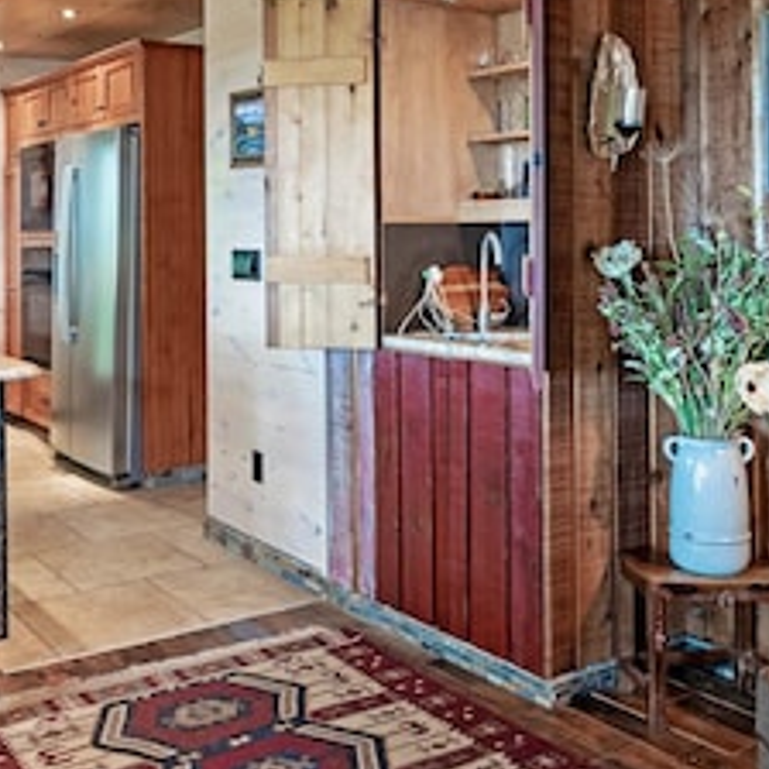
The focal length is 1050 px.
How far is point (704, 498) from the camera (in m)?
2.717
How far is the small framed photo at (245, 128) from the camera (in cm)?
433.2
